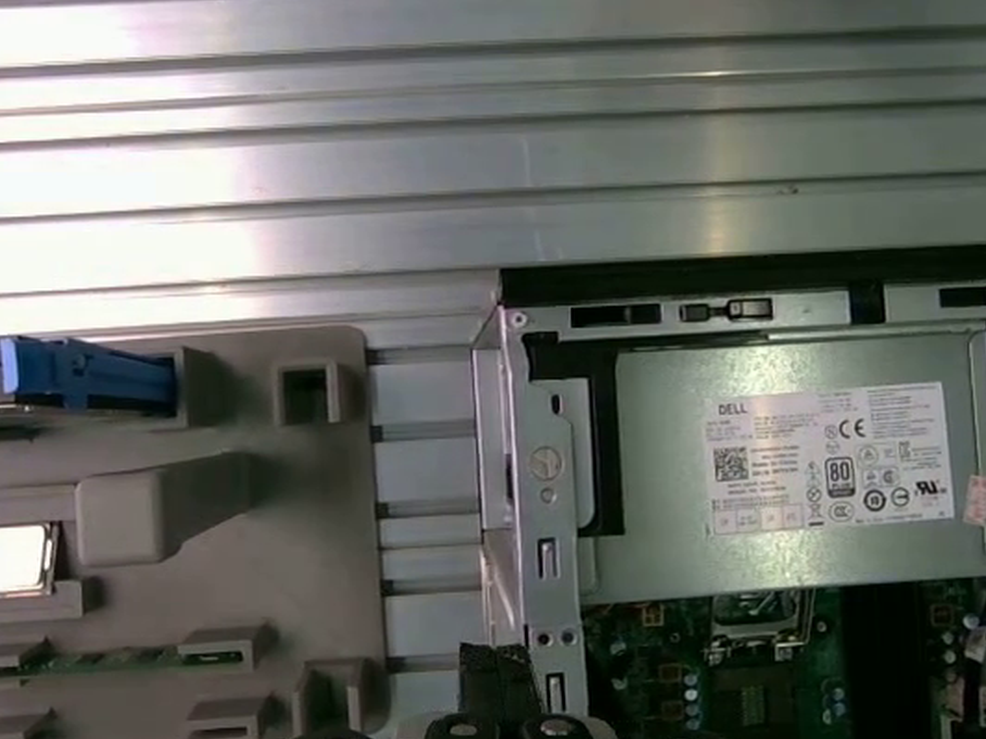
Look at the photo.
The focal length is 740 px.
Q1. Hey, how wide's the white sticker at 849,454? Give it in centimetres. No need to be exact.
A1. approx. 4 cm

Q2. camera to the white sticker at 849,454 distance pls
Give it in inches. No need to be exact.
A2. approx. 9 in

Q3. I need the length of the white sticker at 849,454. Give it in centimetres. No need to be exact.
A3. approx. 8 cm

